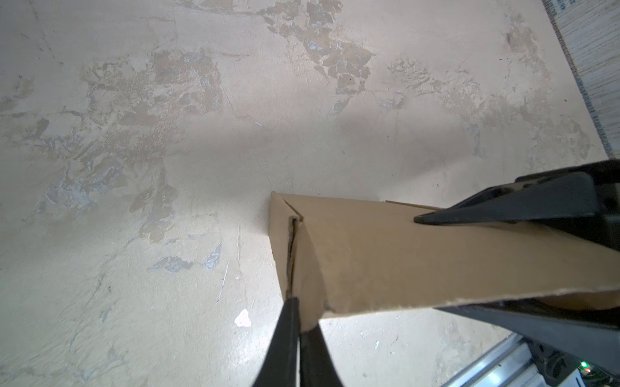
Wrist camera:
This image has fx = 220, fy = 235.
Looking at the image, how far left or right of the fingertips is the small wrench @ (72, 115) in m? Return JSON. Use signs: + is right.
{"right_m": null}

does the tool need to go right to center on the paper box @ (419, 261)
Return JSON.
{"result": true}

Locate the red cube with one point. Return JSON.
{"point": null}

